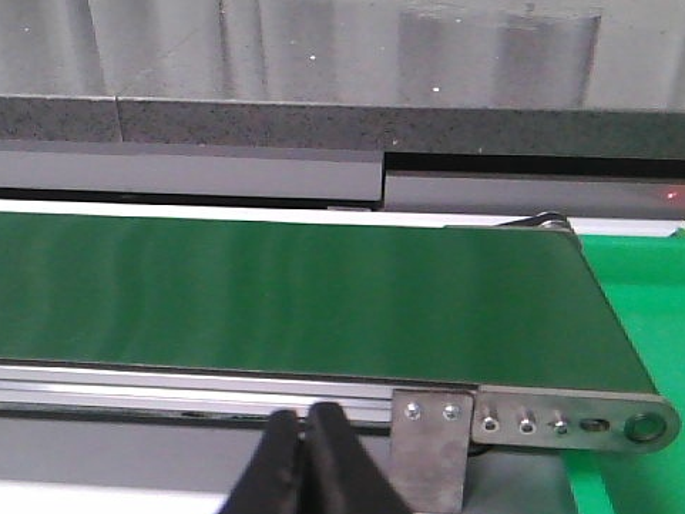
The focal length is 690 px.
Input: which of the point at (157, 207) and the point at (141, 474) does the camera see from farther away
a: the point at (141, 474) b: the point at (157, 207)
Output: b
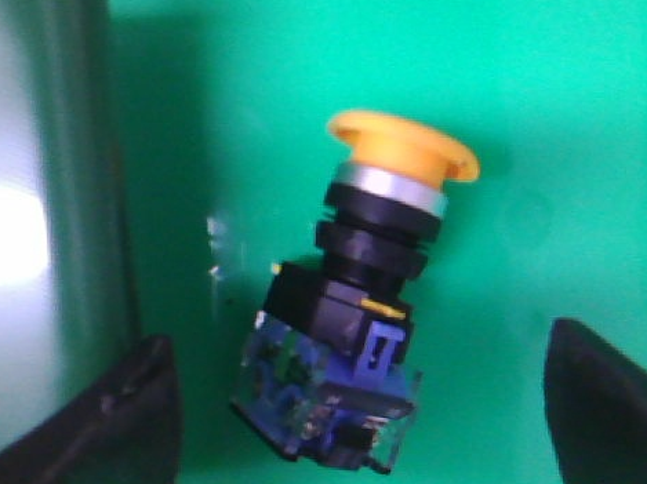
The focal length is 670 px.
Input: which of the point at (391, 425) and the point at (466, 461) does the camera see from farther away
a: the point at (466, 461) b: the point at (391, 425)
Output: a
